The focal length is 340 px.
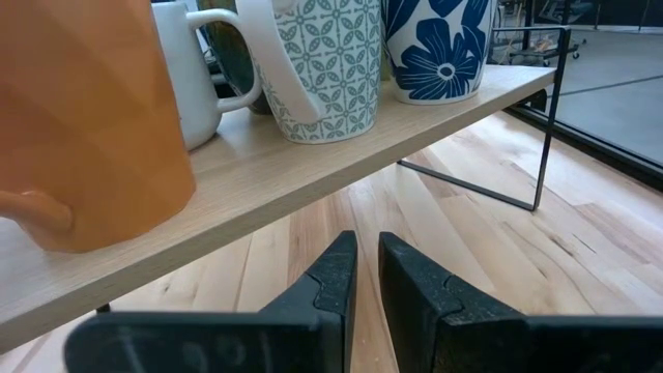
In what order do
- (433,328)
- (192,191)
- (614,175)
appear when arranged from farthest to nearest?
(614,175) → (192,191) → (433,328)

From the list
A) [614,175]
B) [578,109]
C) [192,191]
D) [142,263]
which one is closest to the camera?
[142,263]

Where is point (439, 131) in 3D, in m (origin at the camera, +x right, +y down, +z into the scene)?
(0.075, -0.041, 0.236)

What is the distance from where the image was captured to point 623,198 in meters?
0.365

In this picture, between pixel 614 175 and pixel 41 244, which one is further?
pixel 614 175

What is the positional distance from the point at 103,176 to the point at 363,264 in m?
0.238

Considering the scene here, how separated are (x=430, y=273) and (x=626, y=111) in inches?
153.03

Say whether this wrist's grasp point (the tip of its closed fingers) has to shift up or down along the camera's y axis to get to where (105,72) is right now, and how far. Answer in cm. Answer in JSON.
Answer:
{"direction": "up", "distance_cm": 6.2}

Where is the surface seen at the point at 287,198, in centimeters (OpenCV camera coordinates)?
(-2.4, 0.5, 17.9)

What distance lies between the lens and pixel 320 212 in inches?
16.26

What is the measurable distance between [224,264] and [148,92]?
0.239 metres

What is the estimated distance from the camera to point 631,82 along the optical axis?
3468 mm

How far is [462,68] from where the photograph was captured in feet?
0.826

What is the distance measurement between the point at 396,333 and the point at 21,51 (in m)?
0.141

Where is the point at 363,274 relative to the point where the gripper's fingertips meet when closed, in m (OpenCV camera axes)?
(0.017, 0.061, 0.204)

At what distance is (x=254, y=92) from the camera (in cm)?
26.5

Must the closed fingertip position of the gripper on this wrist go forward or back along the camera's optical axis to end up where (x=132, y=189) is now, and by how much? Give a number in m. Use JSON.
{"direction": "forward", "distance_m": 0.037}

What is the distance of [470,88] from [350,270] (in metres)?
0.240

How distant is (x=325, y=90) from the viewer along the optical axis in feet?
0.656

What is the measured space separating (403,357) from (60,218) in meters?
0.139

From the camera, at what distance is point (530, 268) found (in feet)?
0.960

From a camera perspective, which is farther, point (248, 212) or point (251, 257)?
point (251, 257)

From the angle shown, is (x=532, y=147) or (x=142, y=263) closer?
(x=142, y=263)

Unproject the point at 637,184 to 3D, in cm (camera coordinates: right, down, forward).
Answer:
(35.2, -0.4, 38.5)

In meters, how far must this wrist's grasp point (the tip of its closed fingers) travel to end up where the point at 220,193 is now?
0.107

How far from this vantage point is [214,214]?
16.6 cm

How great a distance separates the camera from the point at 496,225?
1.160 ft
